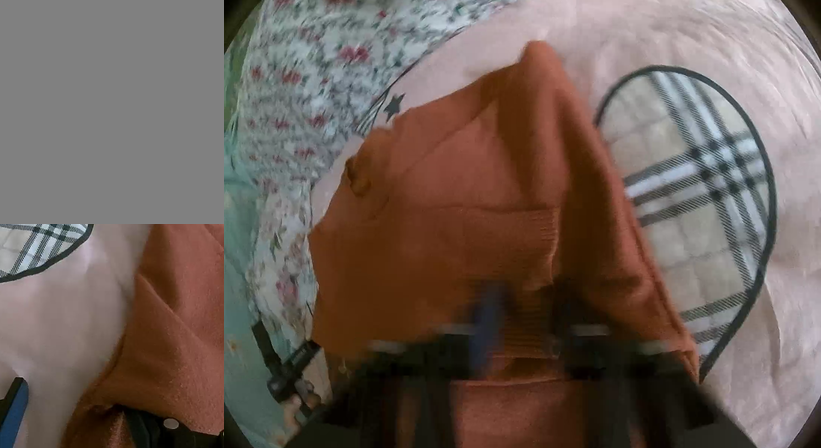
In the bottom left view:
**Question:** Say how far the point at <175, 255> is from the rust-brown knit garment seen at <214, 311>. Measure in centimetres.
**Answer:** Roughly 5.4 cm in a straight line.

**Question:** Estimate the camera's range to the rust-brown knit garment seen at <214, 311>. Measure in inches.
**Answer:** That's 6.2 in.

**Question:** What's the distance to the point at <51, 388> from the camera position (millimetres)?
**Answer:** 121 mm.

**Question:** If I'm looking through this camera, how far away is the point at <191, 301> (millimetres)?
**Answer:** I'd estimate 148 mm.

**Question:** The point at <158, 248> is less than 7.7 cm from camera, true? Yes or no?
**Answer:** no

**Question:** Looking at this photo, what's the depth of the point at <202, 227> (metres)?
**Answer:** Looks like 0.180 m.

